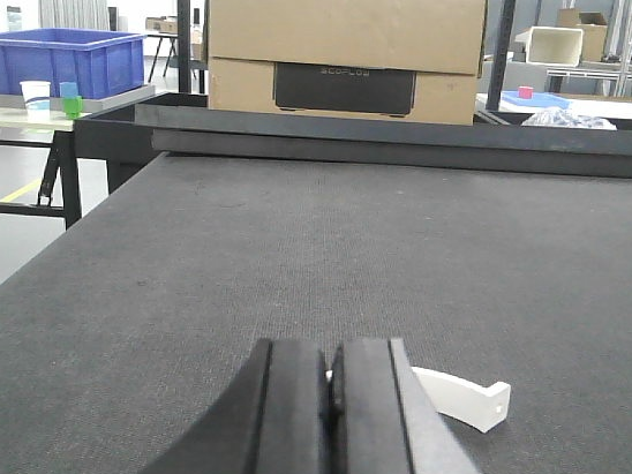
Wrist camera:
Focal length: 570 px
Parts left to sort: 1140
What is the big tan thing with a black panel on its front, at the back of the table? It looks like a large cardboard box.
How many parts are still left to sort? 1140 parts
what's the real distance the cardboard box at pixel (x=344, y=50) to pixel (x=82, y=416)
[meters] Approx. 0.750 meters.
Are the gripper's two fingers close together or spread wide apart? Close together
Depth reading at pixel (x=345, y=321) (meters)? Approx. 0.468 meters.
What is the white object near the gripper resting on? A dark grey tabletop
